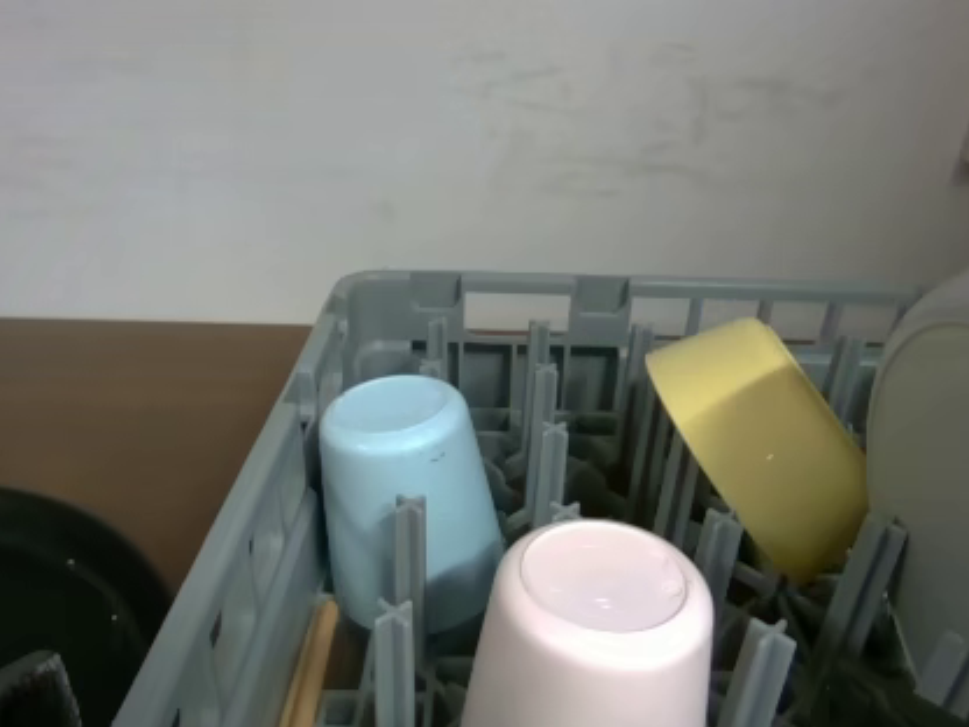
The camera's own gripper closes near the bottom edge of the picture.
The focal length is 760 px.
Q1. Looking at the image, how far left or right of the fingertips is the yellow bowl at pixel (x=767, y=439)?
A1. right by 122 millimeters

Q2. Say whether the light blue cup at pixel (x=399, y=446) is left of the gripper. (Y/N)
A2. Y

Q3. Suppose you drive the end effector forward by 72 millimeters. Would you still come up short of the light blue cup at pixel (x=399, y=446)? (Y/N)
A3. Y

Q4. Along the gripper's forward direction, how far do the fingertips have left to the yellow bowl at pixel (x=767, y=439)?
A4. 177 millimeters

